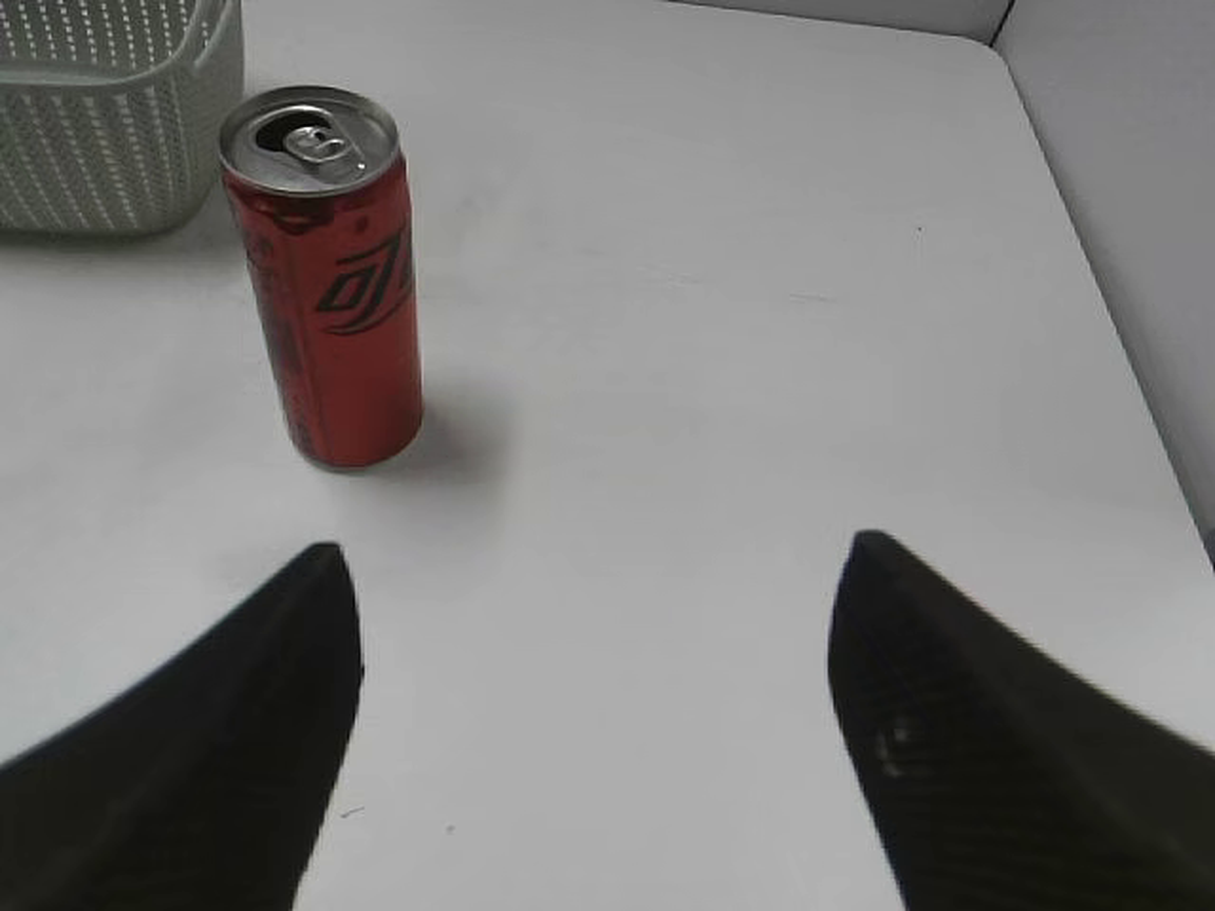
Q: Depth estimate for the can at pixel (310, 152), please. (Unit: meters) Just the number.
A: 0.281
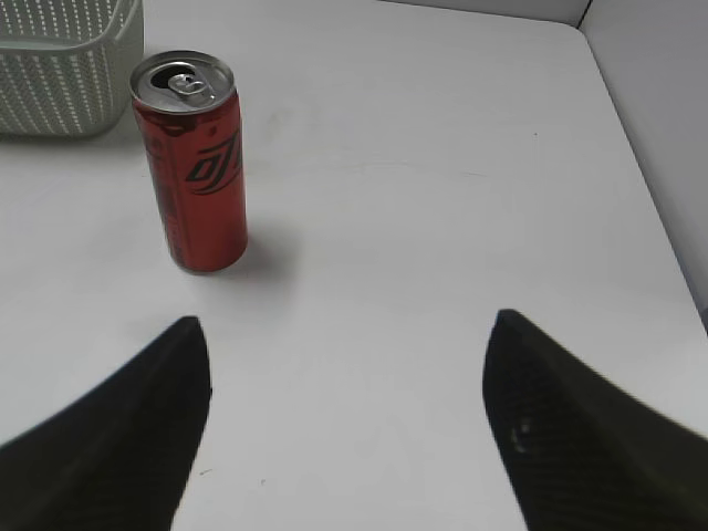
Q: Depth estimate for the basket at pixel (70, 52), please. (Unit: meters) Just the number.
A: 0.367
